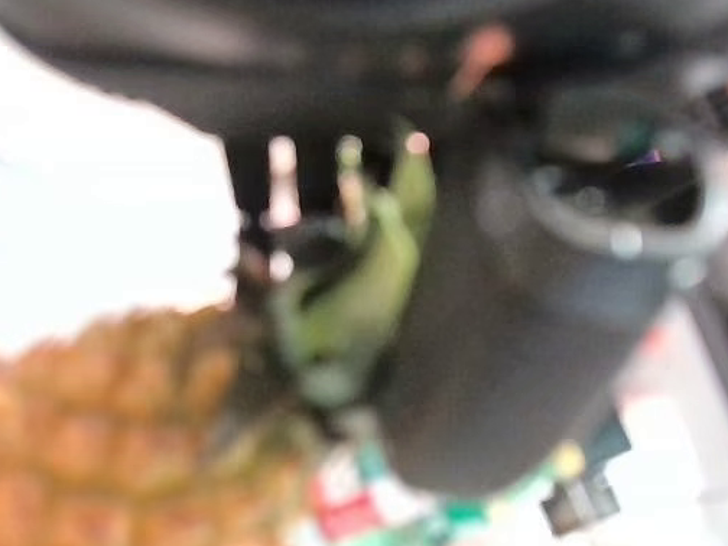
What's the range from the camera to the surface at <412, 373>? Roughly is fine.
7 centimetres
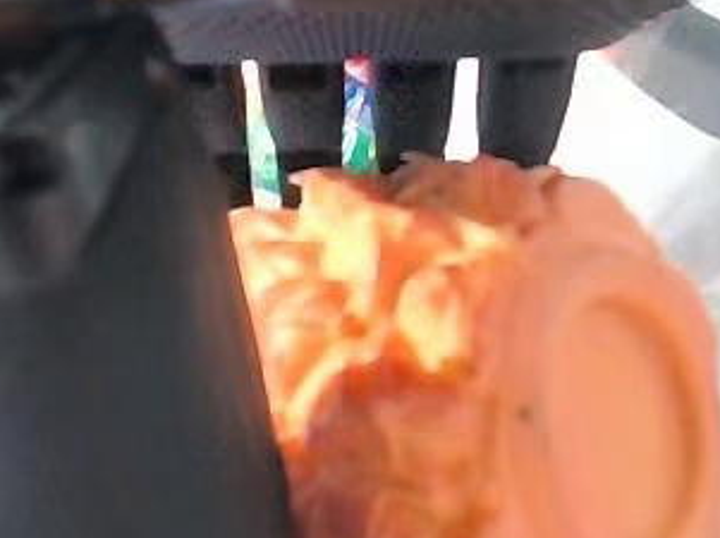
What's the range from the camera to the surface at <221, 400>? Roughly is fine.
7 centimetres
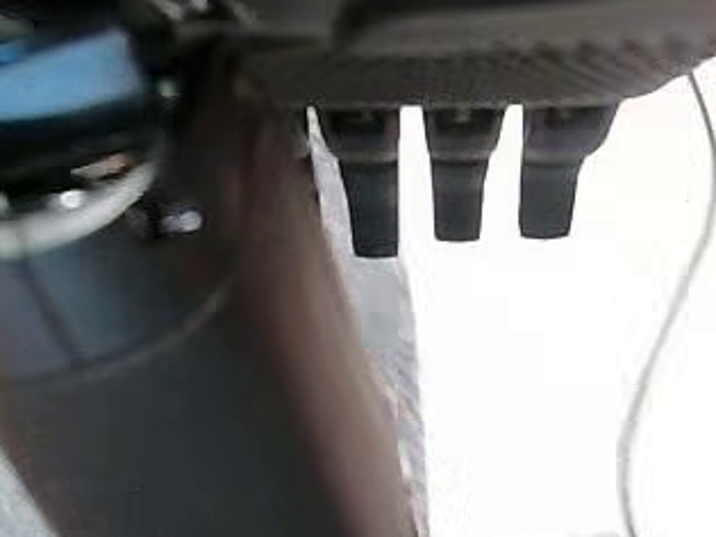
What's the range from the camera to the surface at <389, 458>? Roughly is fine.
8 centimetres
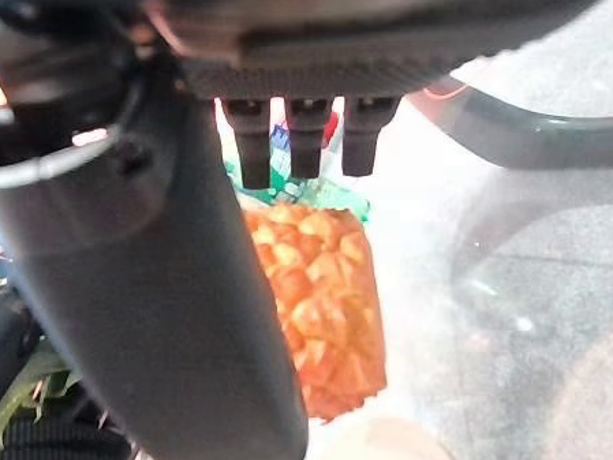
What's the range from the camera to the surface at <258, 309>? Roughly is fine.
7 centimetres
